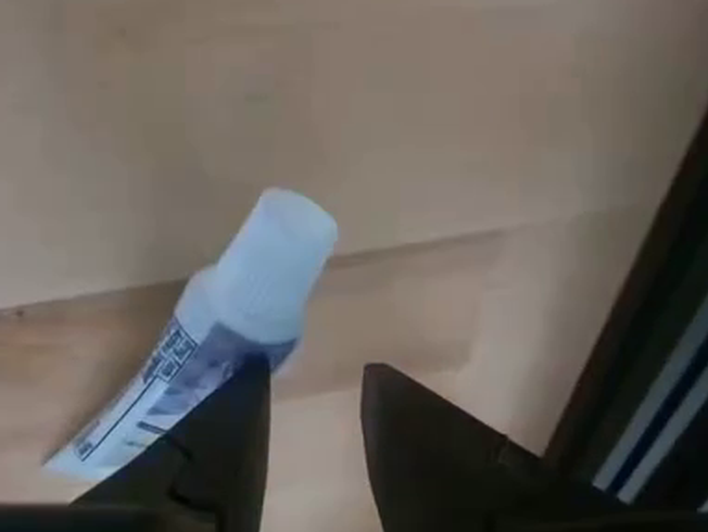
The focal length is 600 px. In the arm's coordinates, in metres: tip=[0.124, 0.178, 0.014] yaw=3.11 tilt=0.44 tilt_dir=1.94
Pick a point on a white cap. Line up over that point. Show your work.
White cap: at (278, 251)
Going straight down, the gripper lands at: (292, 271)
Offset right in the image ≈ -0.006 m
Offset up in the image ≈ 0.017 m
Image right, in the arm's axes = (cos(yaw), sin(yaw)) = (cos(3.11), sin(3.11)) = (-1.000, 0.032)
Image up, in the arm's axes = (-sin(yaw), cos(yaw)) = (-0.032, -1.000)
Move = offset right · image right + offset up · image up = -0.006 · (-1.000, 0.032) + 0.017 · (-0.032, -1.000) = (0.005, -0.017) m
New position = tip + move = (0.124, 0.178) + (0.005, -0.017) = (0.129, 0.161) m
Length of the move = √(0.005² + (-0.017)²) = 0.018 m
Lined up to begin with (within 0.02 m)? 0.018 < 0.02, so yes
